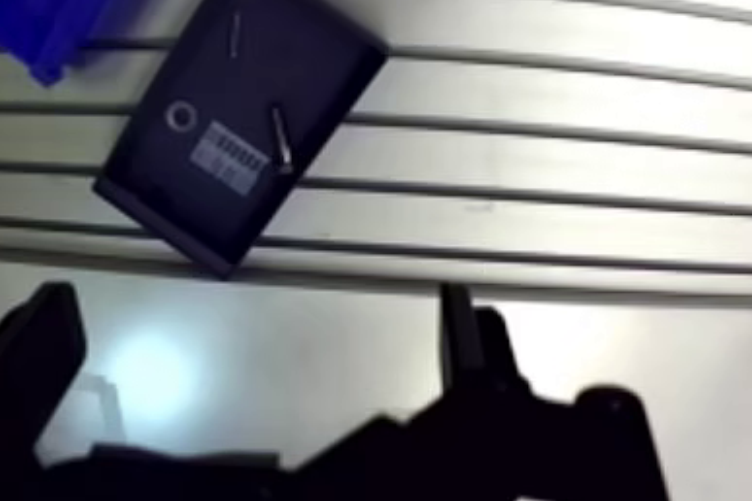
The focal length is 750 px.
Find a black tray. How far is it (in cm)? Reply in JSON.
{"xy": [267, 53], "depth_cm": 50.8}
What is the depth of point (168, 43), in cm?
52.3
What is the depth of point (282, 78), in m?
0.51
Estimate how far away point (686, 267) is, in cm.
56.0
